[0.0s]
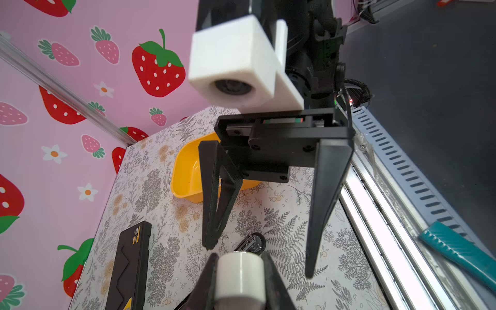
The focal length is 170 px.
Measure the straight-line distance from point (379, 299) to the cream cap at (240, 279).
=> 29.6 centimeters
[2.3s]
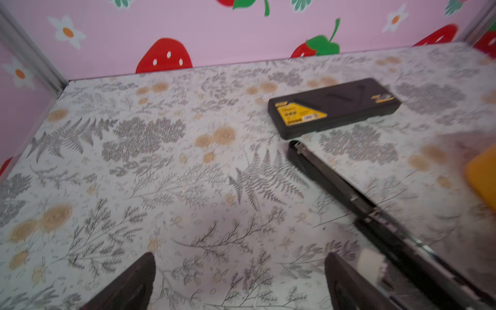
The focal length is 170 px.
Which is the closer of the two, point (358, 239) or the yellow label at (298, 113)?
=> Point (358, 239)
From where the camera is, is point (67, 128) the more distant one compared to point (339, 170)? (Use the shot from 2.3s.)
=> Yes
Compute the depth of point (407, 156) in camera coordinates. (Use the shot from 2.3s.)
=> 29.8 centimeters
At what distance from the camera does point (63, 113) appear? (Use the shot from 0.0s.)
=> 62.0 centimeters
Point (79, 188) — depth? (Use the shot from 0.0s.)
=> 59.5 centimeters
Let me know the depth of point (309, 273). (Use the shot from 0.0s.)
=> 10.3 centimeters
